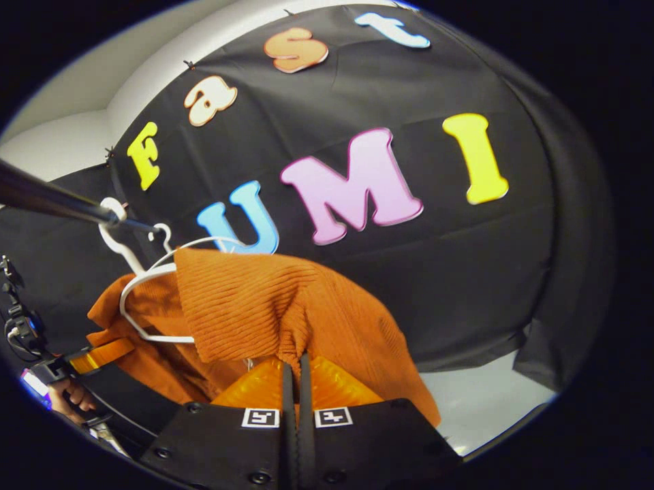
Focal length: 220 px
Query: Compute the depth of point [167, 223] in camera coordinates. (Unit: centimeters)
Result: 80.5 cm
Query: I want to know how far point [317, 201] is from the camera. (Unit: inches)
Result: 26.3 in
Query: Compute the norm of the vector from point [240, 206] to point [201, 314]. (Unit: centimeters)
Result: 68.5 cm
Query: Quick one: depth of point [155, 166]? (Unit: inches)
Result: 27.0 in
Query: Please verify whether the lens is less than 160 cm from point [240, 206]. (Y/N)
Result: Y
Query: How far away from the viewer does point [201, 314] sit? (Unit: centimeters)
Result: 10.7 cm
